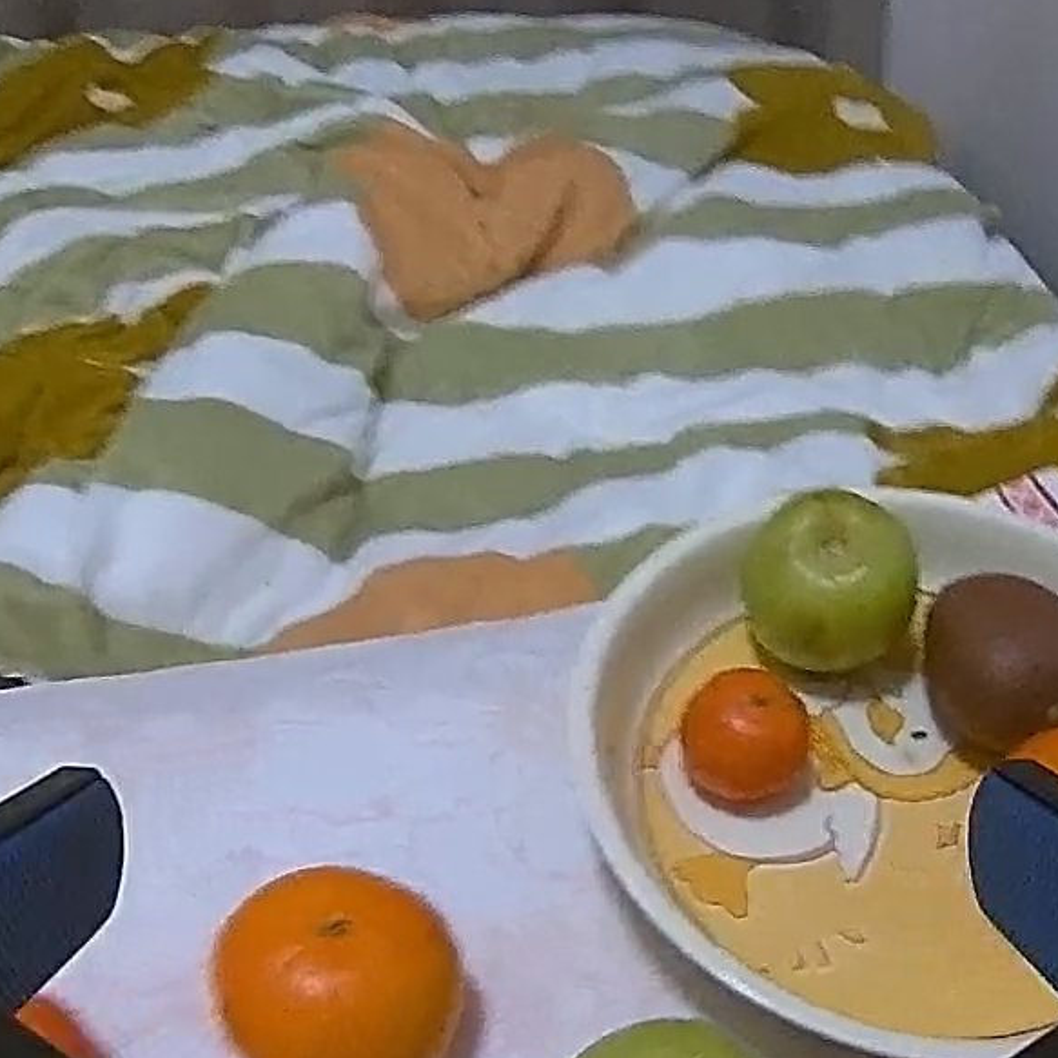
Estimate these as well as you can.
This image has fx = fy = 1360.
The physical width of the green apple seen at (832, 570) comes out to 0.05 m.
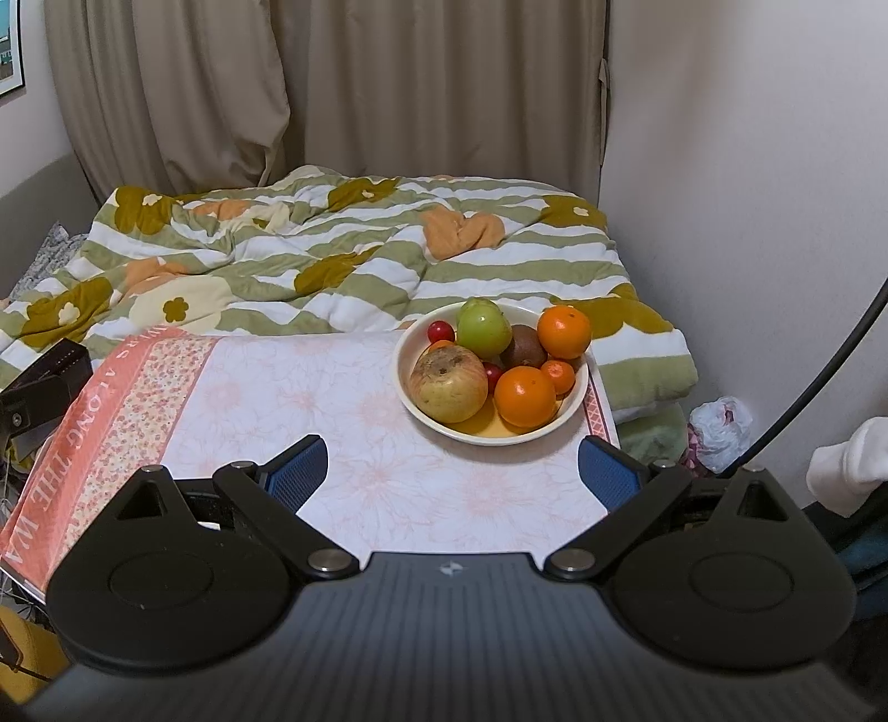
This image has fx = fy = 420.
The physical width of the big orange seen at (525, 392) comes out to 0.06 m.
